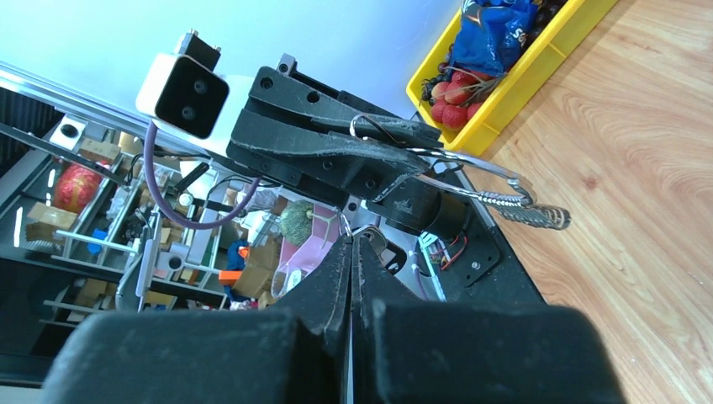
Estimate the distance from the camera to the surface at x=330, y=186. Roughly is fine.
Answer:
10 inches.
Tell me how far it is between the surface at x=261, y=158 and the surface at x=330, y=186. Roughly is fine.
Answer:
2 inches.
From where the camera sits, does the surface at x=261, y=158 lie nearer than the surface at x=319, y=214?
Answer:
Yep.
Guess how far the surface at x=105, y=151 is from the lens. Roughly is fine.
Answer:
143 inches.
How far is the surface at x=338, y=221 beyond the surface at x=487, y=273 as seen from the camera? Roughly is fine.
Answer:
15 inches.
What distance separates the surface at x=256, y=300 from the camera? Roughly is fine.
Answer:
124 inches.
